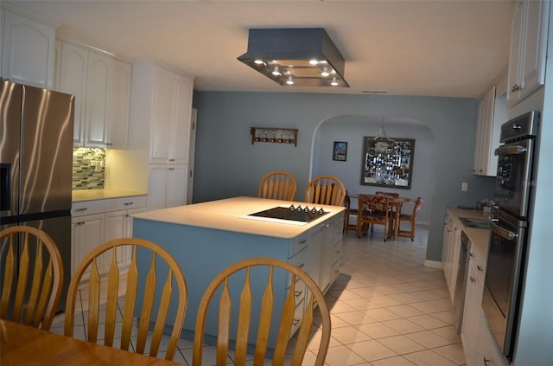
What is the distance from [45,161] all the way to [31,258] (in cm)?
69

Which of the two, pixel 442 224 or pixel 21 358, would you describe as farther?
pixel 442 224

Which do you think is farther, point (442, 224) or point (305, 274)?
point (442, 224)

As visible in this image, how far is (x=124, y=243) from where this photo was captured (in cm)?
147

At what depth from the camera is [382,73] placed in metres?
4.36

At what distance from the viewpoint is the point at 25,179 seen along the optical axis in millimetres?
2881

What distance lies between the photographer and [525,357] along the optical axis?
153 cm

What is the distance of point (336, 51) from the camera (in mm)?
3424

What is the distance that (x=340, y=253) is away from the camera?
4.38 metres

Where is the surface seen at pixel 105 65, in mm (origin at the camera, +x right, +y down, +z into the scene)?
(-1761, -1213, 4301)

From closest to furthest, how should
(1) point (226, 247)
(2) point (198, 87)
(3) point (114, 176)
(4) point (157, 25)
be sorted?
(1) point (226, 247) → (4) point (157, 25) → (3) point (114, 176) → (2) point (198, 87)

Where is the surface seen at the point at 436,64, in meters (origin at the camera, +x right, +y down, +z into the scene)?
(1.48, -1.09, 3.84)

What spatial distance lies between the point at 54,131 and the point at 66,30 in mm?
1033

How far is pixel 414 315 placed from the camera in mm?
3793

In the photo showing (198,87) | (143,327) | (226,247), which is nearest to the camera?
(143,327)

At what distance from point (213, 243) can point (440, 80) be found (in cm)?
320

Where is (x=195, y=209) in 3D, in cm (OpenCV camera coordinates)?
(-67, 22, 345)

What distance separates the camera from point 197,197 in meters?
6.57

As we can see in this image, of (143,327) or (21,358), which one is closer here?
(21,358)

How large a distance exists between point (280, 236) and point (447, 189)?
364 cm

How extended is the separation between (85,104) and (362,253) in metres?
4.23

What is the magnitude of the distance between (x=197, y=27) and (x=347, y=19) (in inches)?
45.9

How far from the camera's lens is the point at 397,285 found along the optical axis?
4656 mm
